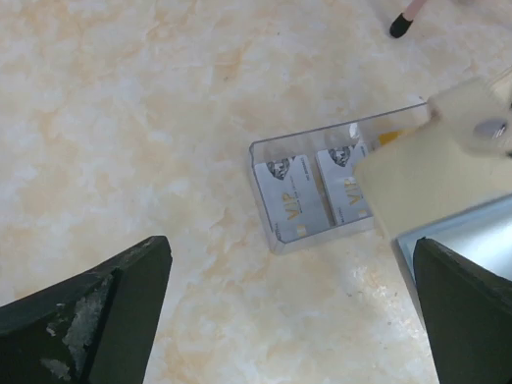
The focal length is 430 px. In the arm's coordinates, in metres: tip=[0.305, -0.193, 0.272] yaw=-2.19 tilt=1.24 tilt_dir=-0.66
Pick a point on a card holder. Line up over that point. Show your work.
Card holder: pixel (444, 171)
Where the gripper would land: (256, 316)
Error right in the picture ≈ 0.076 m
Error up in the picture ≈ 0.045 m
Picture right, in the arm's axes = (cos(yaw), sin(yaw)) = (cos(-2.19), sin(-2.19)) = (-0.580, -0.814)
Picture up, in the arm's axes = (-sin(yaw), cos(yaw)) = (0.814, -0.580)
Move = error right × picture right + error up × picture up = 0.076 × (-0.580, -0.814) + 0.045 × (0.814, -0.580) = (-0.007, -0.088) m
New position = tip + move = (0.305, -0.193) + (-0.007, -0.088) = (0.298, -0.281) m
Distance to move = √((-0.007)² + (-0.088)²) = 0.088 m
Lined up before moving (within 0.02 m)? 0.088 ≥ 0.02, so no
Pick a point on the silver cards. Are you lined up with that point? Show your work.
Silver cards: pixel (289, 194)
Where the gripper would land: (256, 316)
Error right in the picture ≈ 0.028 m
Error up in the picture ≈ 0.113 m
Picture right, in the arm's axes = (cos(yaw), sin(yaw)) = (cos(-2.19), sin(-2.19)) = (-0.580, -0.814)
Picture up, in the arm's axes = (-sin(yaw), cos(yaw)) = (0.814, -0.580)
Move = error right × picture right + error up × picture up = 0.028 × (-0.580, -0.814) + 0.113 × (0.814, -0.580) = (0.076, -0.088) m
New position = tip + move = (0.305, -0.193) + (0.076, -0.088) = (0.381, -0.281) m
Distance to move = √(0.076² + (-0.088)²) = 0.116 m
Lined up (within 0.02 m)? 0.116 ≥ 0.02, so no
